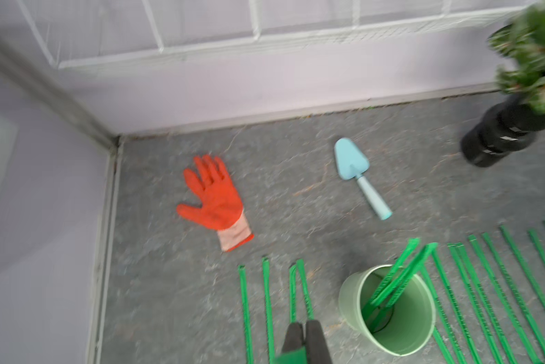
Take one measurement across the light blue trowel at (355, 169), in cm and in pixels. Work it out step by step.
Real size ≈ 18.6 cm
Edges: (334, 145), (390, 209)
Size in pixels = √((390 − 334)² + (209 − 145)²) = 85 px
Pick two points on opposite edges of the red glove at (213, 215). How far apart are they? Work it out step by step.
Real size ≈ 20.0 cm
Edges: (192, 170), (230, 250)
Size in pixels = √((230 − 192)² + (250 − 170)²) = 89 px
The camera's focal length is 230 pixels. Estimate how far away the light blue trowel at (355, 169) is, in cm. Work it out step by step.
Distance = focal length × real size / size in pixels = 230 × 18.6 / 85 = 50.3 cm
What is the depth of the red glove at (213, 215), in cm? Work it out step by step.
Distance = focal length × real size / size in pixels = 230 × 20.0 / 89 = 51.7 cm
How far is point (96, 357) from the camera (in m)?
0.437
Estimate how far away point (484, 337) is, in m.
0.440
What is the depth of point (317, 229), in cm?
50.7
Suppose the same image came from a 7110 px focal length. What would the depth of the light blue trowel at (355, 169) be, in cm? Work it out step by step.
Distance = focal length × real size / size in pixels = 7110 × 18.6 / 85 = 1555.8 cm
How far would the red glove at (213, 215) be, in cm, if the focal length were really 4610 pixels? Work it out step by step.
Distance = focal length × real size / size in pixels = 4610 × 20.0 / 89 = 1036.0 cm
